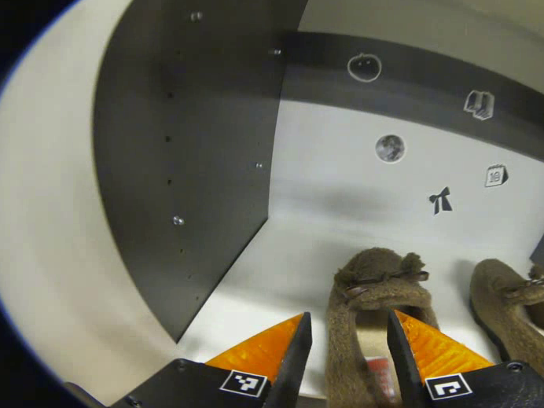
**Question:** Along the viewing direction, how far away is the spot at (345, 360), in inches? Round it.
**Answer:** The camera sees the spot at (345, 360) at a depth of 5 in.

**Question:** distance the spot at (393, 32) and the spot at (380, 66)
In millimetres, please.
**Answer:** The segment joining the spot at (393, 32) and the spot at (380, 66) has a length of 58 mm.

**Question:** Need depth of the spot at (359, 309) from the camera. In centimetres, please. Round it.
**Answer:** Measured from the camera, the spot at (359, 309) is 16 cm away.

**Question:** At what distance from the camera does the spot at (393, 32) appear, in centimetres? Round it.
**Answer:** The camera is separated from the spot at (393, 32) by 22 cm.

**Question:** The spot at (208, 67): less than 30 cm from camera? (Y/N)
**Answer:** Y

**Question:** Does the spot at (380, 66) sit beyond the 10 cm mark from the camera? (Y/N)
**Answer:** Y

